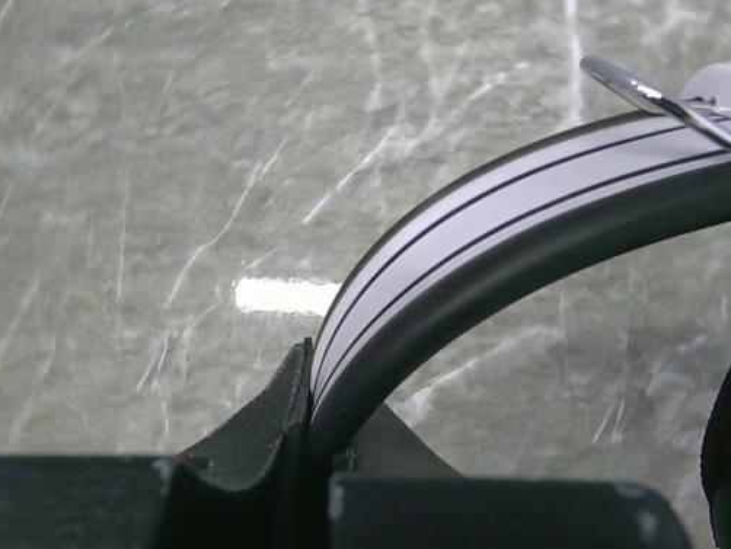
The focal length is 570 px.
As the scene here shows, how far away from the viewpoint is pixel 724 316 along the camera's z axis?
323 millimetres

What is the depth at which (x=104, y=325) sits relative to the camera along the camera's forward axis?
14.40 inches

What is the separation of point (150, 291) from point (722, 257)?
34.6cm

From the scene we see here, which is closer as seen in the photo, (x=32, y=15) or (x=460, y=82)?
(x=460, y=82)

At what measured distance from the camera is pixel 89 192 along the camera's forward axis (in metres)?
0.38

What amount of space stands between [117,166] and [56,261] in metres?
0.07

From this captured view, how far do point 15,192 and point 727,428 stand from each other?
0.42 m

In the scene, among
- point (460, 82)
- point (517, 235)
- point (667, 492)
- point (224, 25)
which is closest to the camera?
point (517, 235)

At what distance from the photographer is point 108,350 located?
36.3 cm

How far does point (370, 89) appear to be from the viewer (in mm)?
367

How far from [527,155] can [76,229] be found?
1.187 feet

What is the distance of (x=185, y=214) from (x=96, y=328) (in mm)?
94

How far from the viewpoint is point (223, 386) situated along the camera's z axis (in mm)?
351

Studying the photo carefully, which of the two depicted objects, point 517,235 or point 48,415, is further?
point 48,415

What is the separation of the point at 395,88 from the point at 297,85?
64 mm

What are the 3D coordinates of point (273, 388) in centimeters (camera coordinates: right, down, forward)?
(-1.8, 2.2, 11.1)

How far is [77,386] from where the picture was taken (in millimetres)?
362

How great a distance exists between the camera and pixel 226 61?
1.255 feet

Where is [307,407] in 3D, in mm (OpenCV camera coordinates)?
(-10, 24, 100)

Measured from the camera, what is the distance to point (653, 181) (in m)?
0.07

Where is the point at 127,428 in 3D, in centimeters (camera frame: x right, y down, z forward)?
(-15.1, 9.8, 35.4)

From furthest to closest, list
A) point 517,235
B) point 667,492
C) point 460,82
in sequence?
1. point 460,82
2. point 667,492
3. point 517,235

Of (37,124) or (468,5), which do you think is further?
(37,124)
